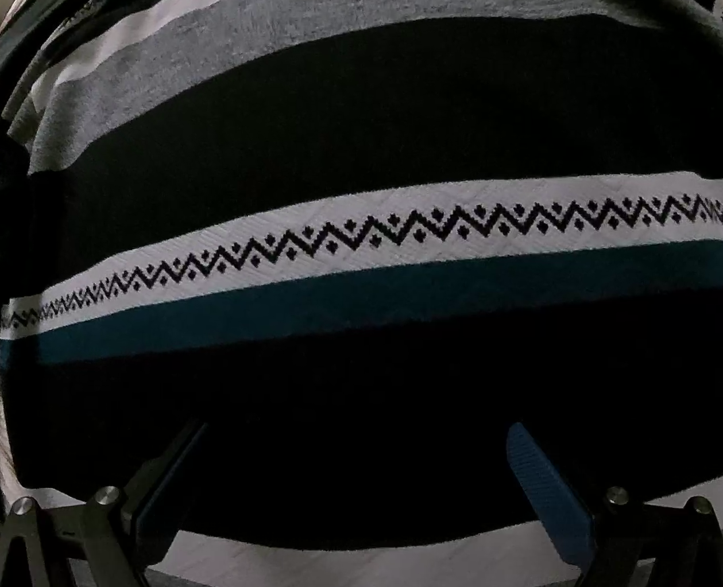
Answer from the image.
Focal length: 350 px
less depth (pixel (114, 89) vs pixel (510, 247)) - Pixel (510, 247).
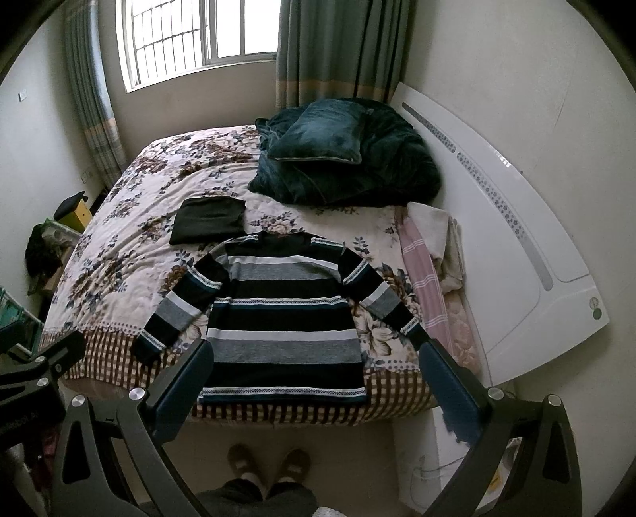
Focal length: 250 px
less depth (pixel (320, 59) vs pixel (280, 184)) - Pixel (280, 184).
